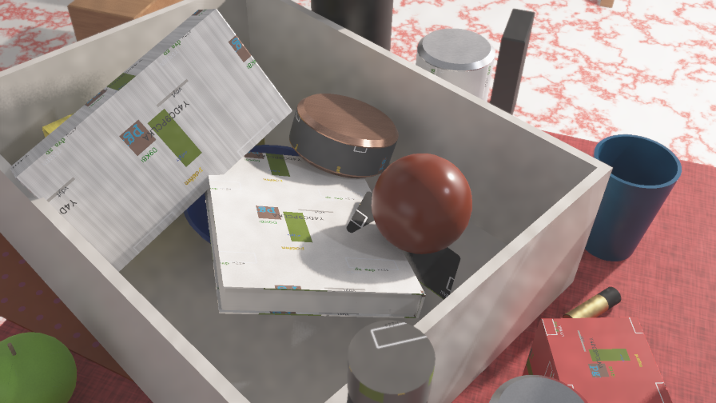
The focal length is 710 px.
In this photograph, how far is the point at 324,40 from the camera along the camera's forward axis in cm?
63.8

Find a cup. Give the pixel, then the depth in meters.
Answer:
(628, 199), 0.535 meters

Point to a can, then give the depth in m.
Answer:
(343, 136), 0.535 m

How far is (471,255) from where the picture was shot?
0.585 m

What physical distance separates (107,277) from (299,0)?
2391 millimetres

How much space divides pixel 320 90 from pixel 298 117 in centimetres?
13.4

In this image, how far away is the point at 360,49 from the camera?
608 millimetres

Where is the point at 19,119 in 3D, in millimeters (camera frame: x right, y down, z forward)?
(-278, -67, 584)

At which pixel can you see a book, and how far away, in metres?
(301,245), 0.454 metres

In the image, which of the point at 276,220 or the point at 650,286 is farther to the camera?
the point at 650,286

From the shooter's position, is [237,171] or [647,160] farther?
[647,160]

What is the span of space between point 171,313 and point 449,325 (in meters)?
0.232

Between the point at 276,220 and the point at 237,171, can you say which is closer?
the point at 276,220

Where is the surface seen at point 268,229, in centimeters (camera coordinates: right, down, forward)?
(-5.8, 1.8, 46.1)

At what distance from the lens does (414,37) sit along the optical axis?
2.477 m

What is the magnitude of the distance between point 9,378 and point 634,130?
199.4cm

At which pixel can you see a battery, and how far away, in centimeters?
(596,305), 53.9 centimeters

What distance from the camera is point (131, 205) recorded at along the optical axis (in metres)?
0.485

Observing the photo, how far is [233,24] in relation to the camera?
70.0cm

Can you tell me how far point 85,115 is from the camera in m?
0.464

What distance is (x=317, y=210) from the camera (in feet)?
1.635
